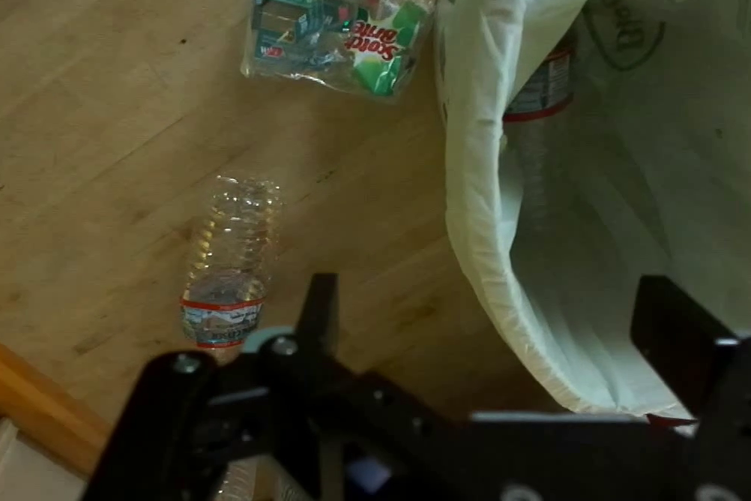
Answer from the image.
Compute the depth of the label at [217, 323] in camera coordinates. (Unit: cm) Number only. 50.0
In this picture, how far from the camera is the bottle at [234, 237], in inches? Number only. 18.6
